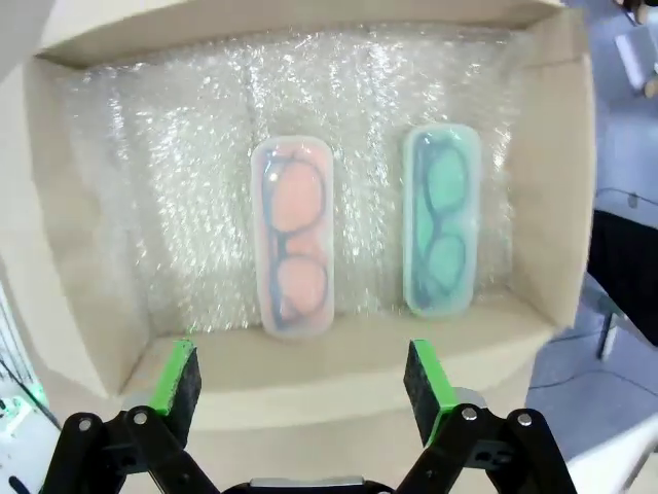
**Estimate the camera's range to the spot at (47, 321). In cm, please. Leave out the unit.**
22.6

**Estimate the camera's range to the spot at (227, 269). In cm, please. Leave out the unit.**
30.5

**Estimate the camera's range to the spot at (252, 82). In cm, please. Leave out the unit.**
26.0

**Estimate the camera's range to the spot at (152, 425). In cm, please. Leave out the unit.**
8.9

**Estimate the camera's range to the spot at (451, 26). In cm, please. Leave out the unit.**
23.7

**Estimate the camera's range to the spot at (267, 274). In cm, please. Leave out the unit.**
30.6

